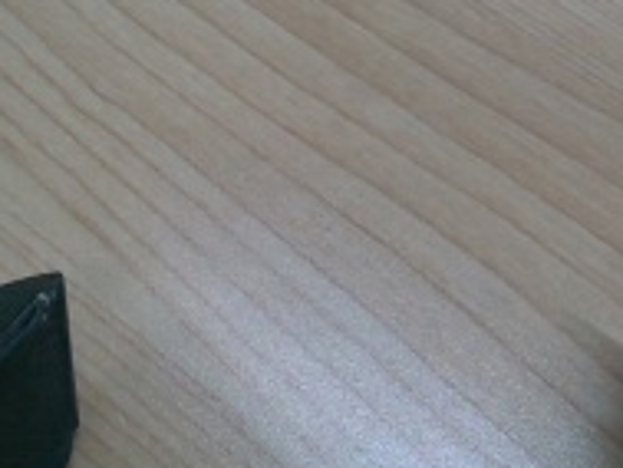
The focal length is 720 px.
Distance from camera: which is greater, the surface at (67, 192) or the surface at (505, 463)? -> the surface at (67, 192)
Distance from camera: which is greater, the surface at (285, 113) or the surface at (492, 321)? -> the surface at (285, 113)
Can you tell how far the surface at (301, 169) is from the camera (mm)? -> 124 mm
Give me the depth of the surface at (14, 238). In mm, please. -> 116 mm
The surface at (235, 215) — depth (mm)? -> 119 mm
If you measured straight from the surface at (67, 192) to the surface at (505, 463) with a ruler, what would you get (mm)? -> 82 mm
